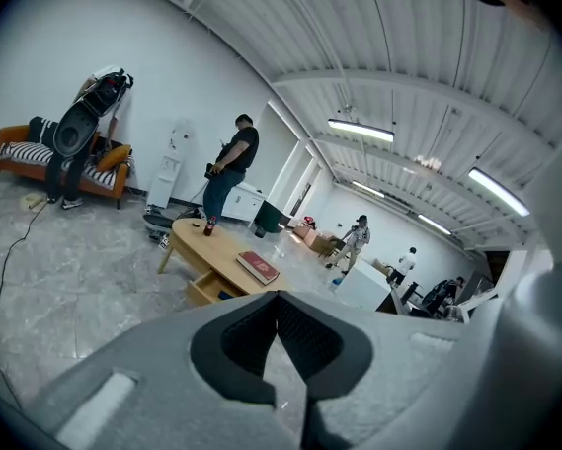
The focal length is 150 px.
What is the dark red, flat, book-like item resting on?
The light wooden table.

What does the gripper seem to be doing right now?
It seems to be held open facing a room with a wooden table, not gripping anything yet.

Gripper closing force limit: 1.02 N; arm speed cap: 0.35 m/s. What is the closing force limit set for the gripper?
The gripper's closing force limit is 1.02 N.

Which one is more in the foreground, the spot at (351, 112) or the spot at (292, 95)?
spot at (351, 112)

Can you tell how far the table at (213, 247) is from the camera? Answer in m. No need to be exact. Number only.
1.0

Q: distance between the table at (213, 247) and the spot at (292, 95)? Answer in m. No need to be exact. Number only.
3.3

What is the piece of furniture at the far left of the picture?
It is an orange-brown sofa with a striped cover on its seat.

